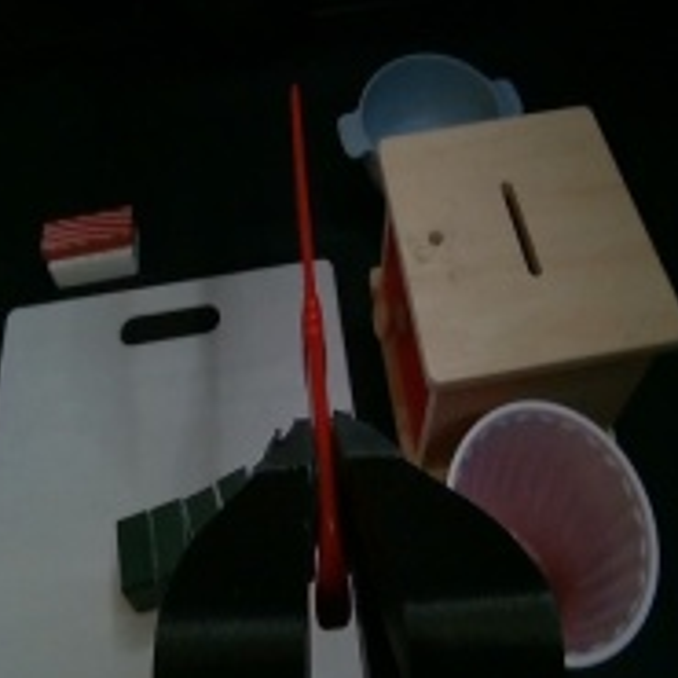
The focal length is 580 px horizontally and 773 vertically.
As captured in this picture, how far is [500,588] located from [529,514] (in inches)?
11.42

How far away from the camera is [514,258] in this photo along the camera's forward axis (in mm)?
335

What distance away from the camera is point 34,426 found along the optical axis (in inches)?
15.80

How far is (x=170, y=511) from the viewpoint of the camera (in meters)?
0.337

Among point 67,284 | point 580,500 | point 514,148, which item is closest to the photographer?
point 580,500

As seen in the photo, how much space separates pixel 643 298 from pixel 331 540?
277mm

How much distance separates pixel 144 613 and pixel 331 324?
0.673 feet

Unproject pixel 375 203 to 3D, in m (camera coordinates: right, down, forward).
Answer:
(0.031, -0.087, 0.503)

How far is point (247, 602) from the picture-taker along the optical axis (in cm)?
7.4

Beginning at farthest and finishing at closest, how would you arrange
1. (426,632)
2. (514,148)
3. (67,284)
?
(67,284)
(514,148)
(426,632)

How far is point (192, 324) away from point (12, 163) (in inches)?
9.08

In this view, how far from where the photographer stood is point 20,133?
20.93 inches

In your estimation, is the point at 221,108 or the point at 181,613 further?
the point at 221,108

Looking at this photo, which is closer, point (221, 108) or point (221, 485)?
point (221, 485)

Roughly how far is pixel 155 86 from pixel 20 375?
26.2 centimetres

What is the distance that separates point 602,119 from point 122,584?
1.676ft

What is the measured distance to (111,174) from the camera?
512mm

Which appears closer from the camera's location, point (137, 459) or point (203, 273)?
point (137, 459)

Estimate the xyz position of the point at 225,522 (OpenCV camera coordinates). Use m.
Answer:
(-0.019, 0.022, 0.091)

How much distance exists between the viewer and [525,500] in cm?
34.0

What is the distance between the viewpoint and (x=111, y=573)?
35.8cm

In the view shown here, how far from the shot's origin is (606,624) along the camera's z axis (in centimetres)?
25.9

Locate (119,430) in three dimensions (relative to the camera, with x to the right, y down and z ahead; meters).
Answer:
(-0.160, 0.050, 0.403)
